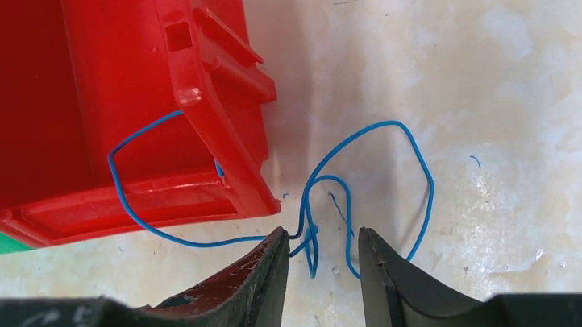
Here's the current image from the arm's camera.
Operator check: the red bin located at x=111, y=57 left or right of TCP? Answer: Left.
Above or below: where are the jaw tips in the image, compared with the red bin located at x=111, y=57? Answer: Below.
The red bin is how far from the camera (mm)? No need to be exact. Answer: Roughly 182 mm.
